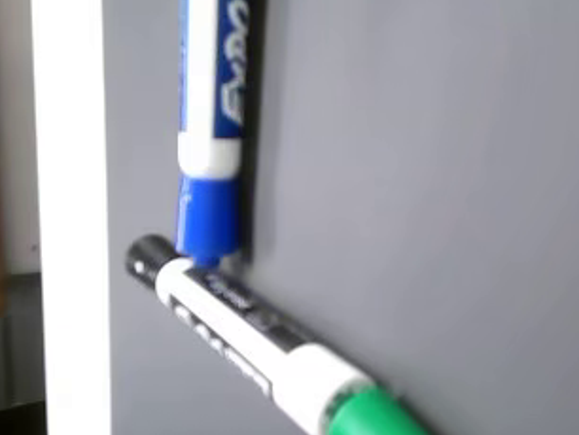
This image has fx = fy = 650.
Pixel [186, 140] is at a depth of 18.5 cm.
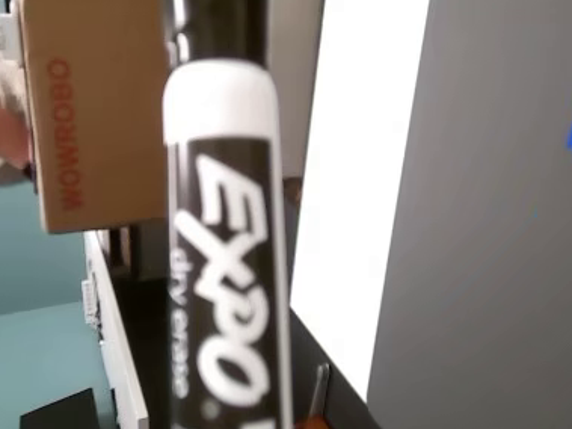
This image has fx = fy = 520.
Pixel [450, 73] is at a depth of 27.5 cm.
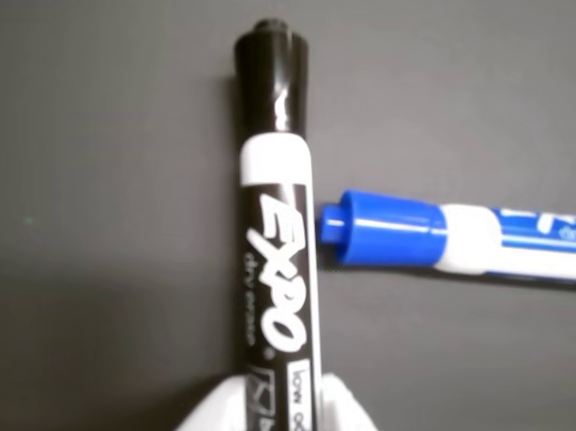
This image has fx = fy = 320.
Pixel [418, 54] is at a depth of 10.1 cm.
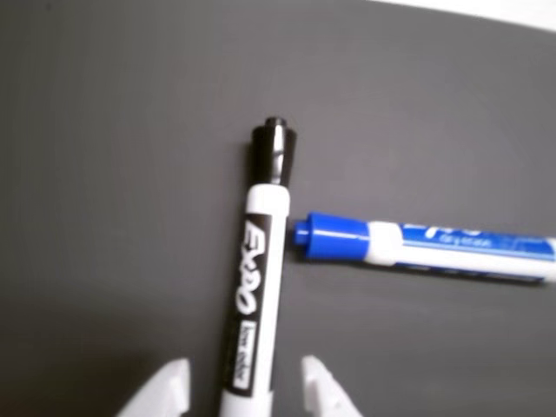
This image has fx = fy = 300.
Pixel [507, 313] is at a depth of 14.2 cm.
